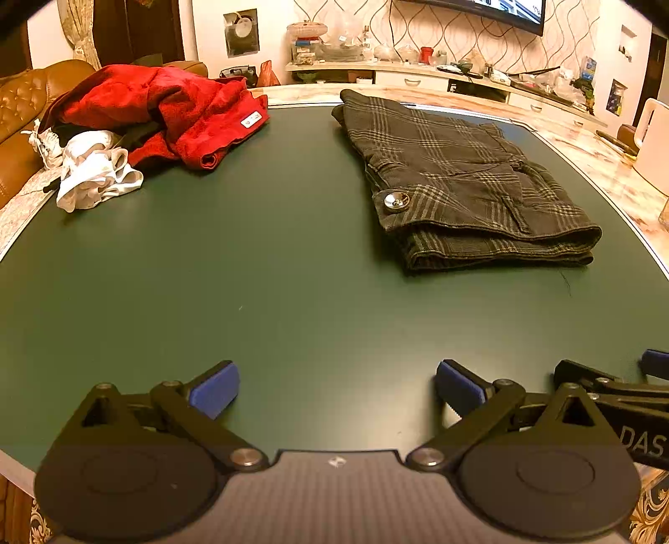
Is the spot at pixel (324, 296) in excess of 36 cm from the lens? True or false? false
How much distance separates the camera from the spot at pixel (362, 391)? Answer in centimeters. Roughly is fine. about 15 cm
Can you tell how far the spot at pixel (387, 392) is from the camera? Answer in centimeters. Roughly is fine. about 15 cm
checking depth order, the spot at pixel (470, 81) or the spot at pixel (255, 292) nearer the camera? the spot at pixel (255, 292)
Order the spot at pixel (527, 286) and the spot at pixel (449, 462) by distance to the camera: which is closest? the spot at pixel (449, 462)
